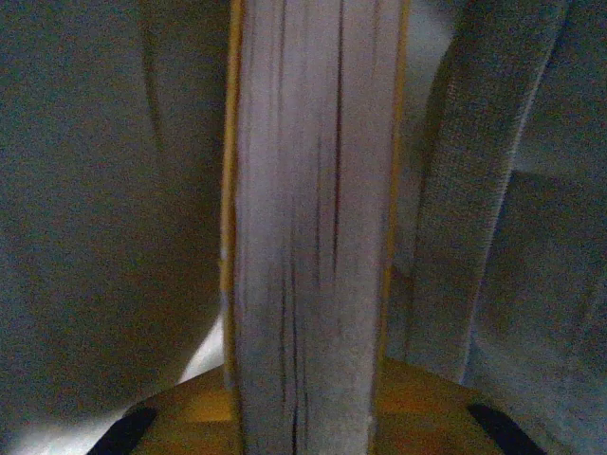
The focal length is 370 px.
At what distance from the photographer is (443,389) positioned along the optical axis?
6.9 centimetres

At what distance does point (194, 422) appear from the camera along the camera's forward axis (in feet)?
0.20

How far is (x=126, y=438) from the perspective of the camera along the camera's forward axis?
5.6 centimetres

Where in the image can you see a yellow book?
(313, 218)

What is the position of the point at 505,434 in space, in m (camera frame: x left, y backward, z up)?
(-0.030, -0.056, -0.032)

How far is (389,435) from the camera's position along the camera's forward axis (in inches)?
2.25

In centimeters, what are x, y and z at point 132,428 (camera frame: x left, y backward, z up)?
(2.8, -5.8, -3.2)

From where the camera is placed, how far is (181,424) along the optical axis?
60 mm

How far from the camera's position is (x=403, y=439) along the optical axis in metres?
0.06

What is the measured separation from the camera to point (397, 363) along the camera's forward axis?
3.13 inches

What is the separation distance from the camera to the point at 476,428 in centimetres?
5.7
